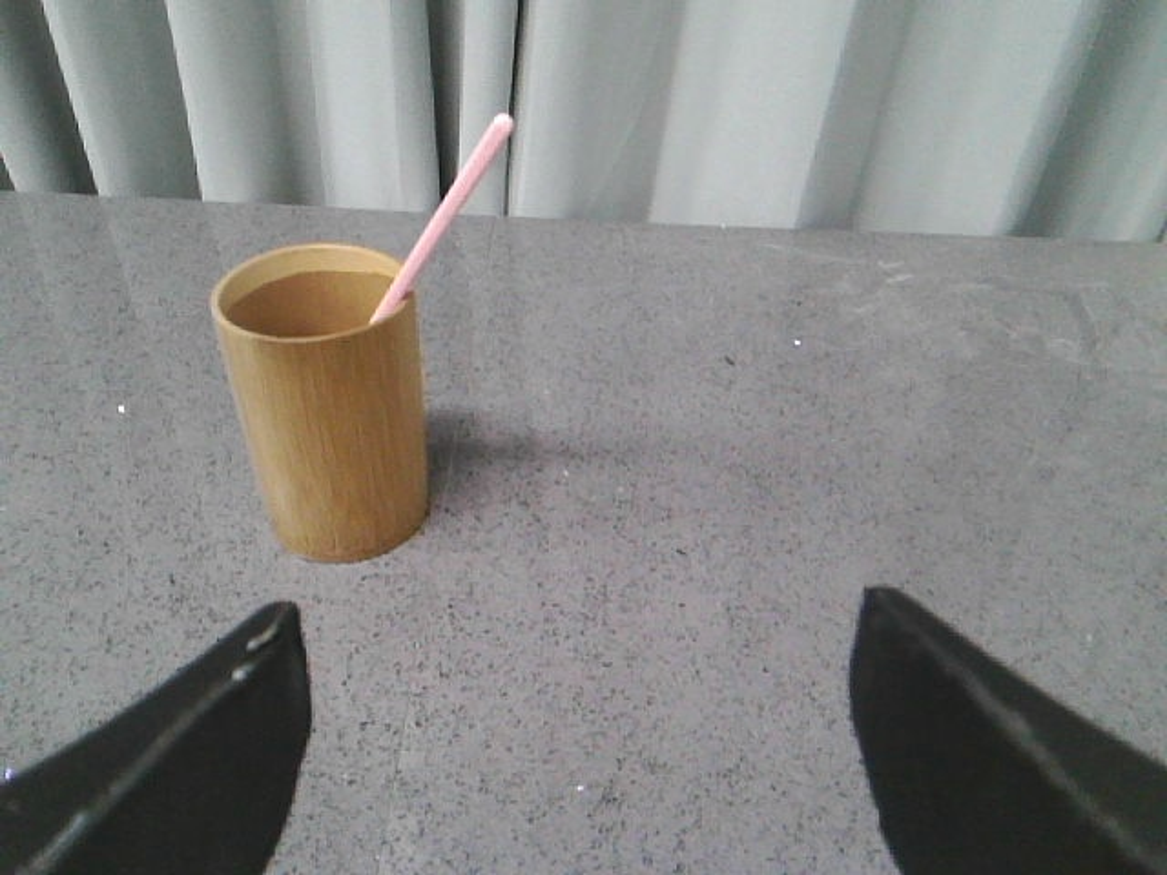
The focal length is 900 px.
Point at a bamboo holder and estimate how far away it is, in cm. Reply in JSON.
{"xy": [325, 383], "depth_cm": 35.9}
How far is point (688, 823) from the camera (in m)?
0.337
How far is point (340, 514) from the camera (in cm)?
40.8
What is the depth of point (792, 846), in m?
0.332
